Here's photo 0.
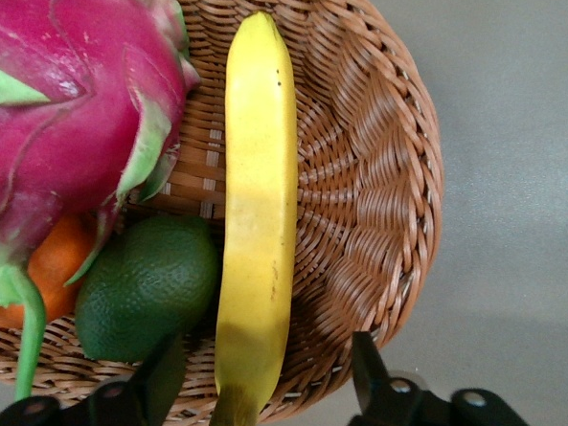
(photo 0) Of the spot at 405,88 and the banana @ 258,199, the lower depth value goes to the spot at 405,88.
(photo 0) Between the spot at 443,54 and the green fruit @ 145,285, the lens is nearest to the green fruit @ 145,285.
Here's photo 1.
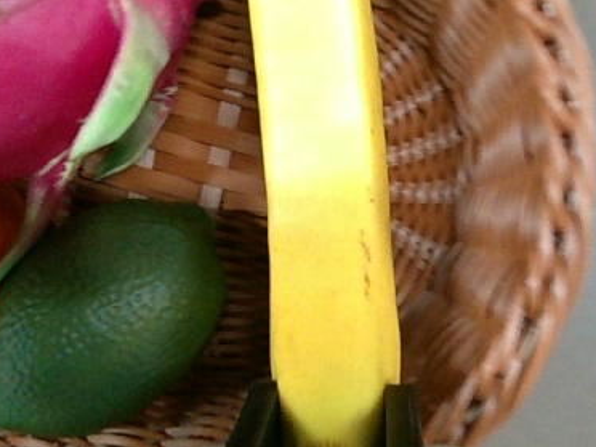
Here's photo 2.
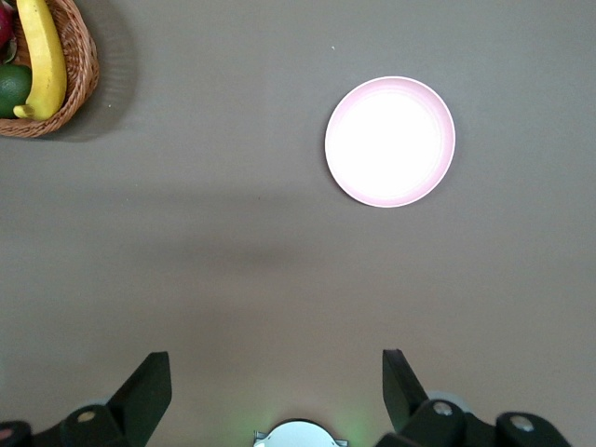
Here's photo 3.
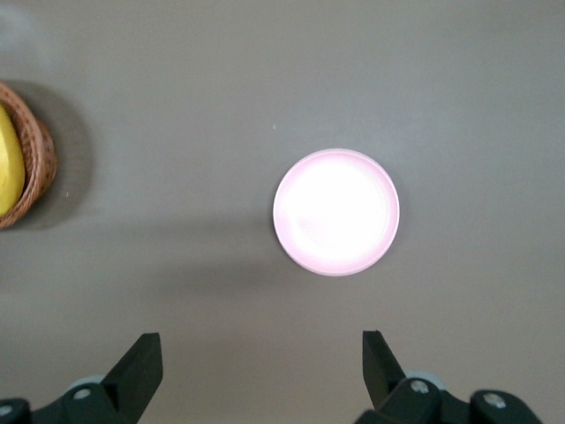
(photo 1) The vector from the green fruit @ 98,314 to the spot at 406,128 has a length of twelve centimetres.
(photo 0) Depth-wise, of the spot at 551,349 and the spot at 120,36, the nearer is the spot at 120,36.
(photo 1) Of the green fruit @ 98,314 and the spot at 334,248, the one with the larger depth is the green fruit @ 98,314.
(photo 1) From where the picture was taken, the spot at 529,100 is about sixteen centimetres away.
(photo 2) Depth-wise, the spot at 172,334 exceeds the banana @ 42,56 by fourteen centimetres.
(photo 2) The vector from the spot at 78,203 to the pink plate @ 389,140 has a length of fifty-four centimetres.
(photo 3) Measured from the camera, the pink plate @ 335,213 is fifty-five centimetres away.
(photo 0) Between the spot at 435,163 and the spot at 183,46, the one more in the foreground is the spot at 435,163.
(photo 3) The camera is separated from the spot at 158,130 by fifty-six centimetres.
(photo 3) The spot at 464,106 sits fifty-three centimetres from the camera.
